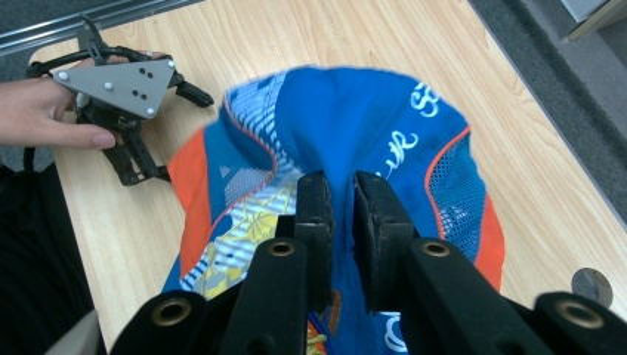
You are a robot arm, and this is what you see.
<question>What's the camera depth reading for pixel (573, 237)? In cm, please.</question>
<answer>The depth is 39.2cm.</answer>
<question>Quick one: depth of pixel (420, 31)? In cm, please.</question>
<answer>45.8cm from the camera.</answer>
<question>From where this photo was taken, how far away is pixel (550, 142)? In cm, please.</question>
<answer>The depth is 42.6cm.</answer>
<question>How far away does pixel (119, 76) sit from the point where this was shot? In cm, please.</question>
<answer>25.4cm from the camera.</answer>
